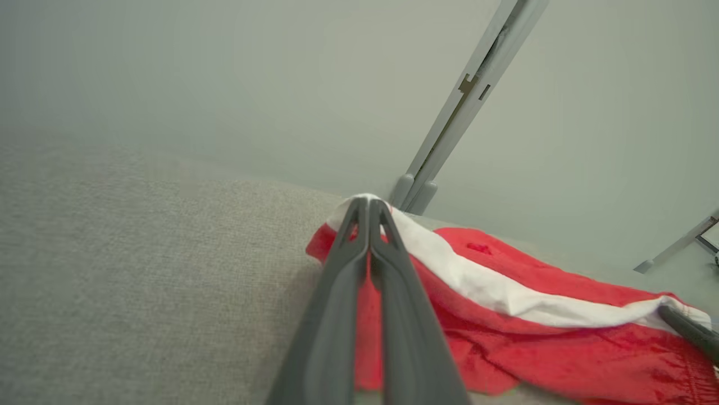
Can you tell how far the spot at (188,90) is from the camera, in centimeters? 53 cm
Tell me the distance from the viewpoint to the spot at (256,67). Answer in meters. 0.52 m
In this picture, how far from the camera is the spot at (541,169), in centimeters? 72 cm
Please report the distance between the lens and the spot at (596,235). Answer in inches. 36 in
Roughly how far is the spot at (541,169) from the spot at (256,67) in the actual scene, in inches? 29 in
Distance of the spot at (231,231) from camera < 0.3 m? Yes
